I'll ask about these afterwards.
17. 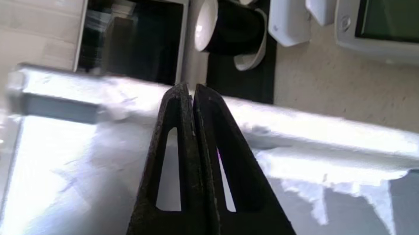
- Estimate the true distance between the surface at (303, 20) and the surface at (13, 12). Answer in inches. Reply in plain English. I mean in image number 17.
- About 45.4 in apart.
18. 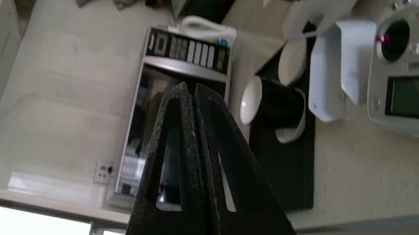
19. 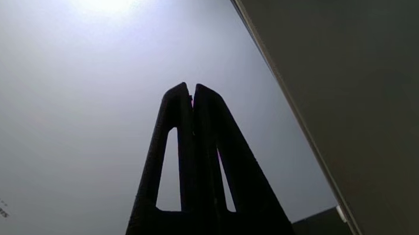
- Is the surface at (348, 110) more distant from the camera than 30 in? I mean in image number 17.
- nope
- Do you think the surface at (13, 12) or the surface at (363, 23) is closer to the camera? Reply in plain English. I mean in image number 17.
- The nearer one is the surface at (363, 23).
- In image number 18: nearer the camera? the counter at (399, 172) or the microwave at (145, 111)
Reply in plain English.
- The counter, it seems.
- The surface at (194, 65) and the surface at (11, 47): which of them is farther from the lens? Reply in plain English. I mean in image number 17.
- The surface at (11, 47), I'd say.
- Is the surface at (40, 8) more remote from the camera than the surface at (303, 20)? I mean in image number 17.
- yep
